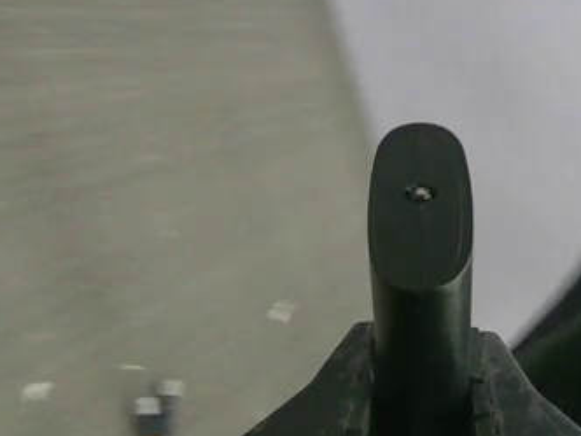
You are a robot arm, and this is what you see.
shallower of the surface at (284, 13) and the surface at (49, 382):
The surface at (49, 382)
the surface at (284, 13) ↔ the surface at (529, 58) distance:
257 mm
camera range to the surface at (529, 58):
764 mm
the surface at (210, 151) vs the surface at (441, 421) closest:
The surface at (441, 421)
est. distance the surface at (441, 421) to the surface at (210, 151):
478 mm
the surface at (310, 330) / the surface at (49, 382) distance:
257 mm
the surface at (310, 330) distance to camera:
623 mm
